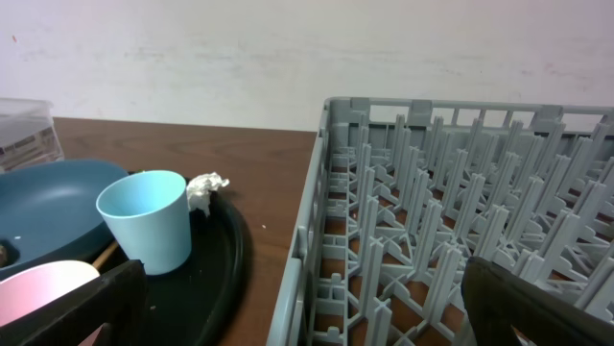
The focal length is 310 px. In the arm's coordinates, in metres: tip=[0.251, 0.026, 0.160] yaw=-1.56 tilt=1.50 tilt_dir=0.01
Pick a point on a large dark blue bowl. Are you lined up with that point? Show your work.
Large dark blue bowl: at (54, 230)
Where the gripper would land, going straight down: below the image
Error right in the image ≈ -0.301 m
Error up in the image ≈ 0.218 m
Image right, in the arm's axes = (cos(yaw), sin(yaw)) = (cos(-1.56), sin(-1.56)) = (0.011, -1.000)
Image up, in the arm's axes = (-sin(yaw), cos(yaw)) = (1.000, 0.011)
Move = error right × image right + error up × image up = -0.301 × (0.011, -1.000) + 0.218 × (1.000, 0.011) = (0.215, 0.303) m
Target = tip + move = (0.251, 0.026) + (0.215, 0.303) = (0.466, 0.329) m
Distance to move = √(0.215² + 0.303²) = 0.372 m
Lined up (within 0.02 m)? 0.372 ≥ 0.02, so no
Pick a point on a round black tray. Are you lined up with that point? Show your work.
Round black tray: at (195, 294)
Where the gripper would land, going straight down: below the image
Error right in the image ≈ -0.108 m
Error up in the image ≈ 0.134 m
Image right, in the arm's axes = (cos(yaw), sin(yaw)) = (cos(-1.56), sin(-1.56)) = (0.011, -1.000)
Image up, in the arm's axes = (-sin(yaw), cos(yaw)) = (1.000, 0.011)
Move = error right × image right + error up × image up = -0.108 × (0.011, -1.000) + 0.134 × (1.000, 0.011) = (0.133, 0.109) m
Target = tip + move = (0.251, 0.026) + (0.133, 0.109) = (0.384, 0.135) m
Distance to move = √(0.133² + 0.109²) = 0.172 m
Lined up (within 0.02 m)? 0.172 ≥ 0.02, so no
